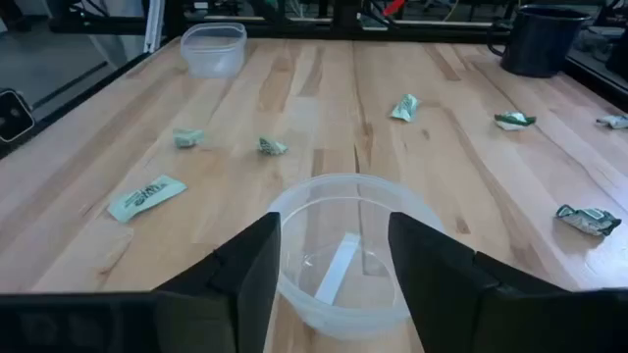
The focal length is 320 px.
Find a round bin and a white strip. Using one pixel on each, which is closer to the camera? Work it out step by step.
Round bin: pixel (203, 52), depth ~ 47.8 cm
White strip: pixel (335, 276), depth ~ 22.3 cm
Comparison: 22.3 < 47.8
Closer: white strip
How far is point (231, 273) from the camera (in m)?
0.066
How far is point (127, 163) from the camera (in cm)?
32.3
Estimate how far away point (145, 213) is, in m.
0.270
